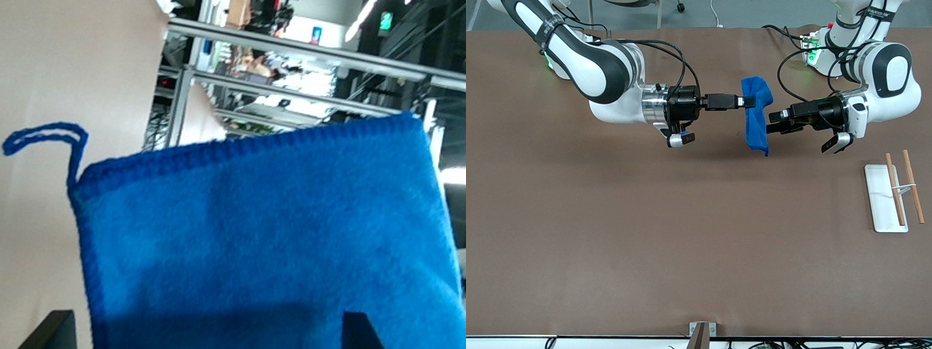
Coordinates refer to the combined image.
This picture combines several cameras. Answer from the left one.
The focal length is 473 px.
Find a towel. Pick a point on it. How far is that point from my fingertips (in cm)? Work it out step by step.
Where the fingertips would meet: pixel (209, 341), depth ~ 16.4 cm
Towel: pixel (259, 256), depth ~ 16.9 cm
Ahead = object depth - fingertip depth = 16.9 - 16.4 = 0.5 cm
Right of the fingertips ~ 1.8 cm
Down from the fingertips ~ -2.9 cm
Straight-line distance = sqrt(ahead**2 + right**2 + down**2) = sqrt(0.5**2 + 1.8**2 + (-2.9)**2) = 3.4 cm
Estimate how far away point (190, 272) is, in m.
0.165
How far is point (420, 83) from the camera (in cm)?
146.4
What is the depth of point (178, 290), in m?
0.163
